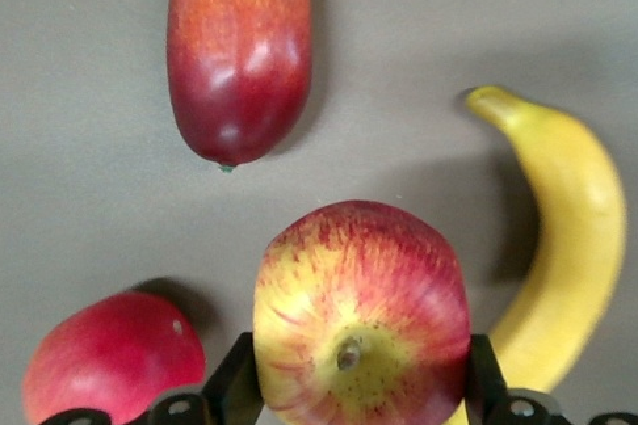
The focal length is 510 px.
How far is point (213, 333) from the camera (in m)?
0.293
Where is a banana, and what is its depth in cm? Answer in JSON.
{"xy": [538, 339], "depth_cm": 24.7}
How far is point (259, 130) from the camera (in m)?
0.229
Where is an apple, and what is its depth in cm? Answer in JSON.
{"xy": [362, 312], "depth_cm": 13.5}
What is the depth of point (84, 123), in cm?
27.7
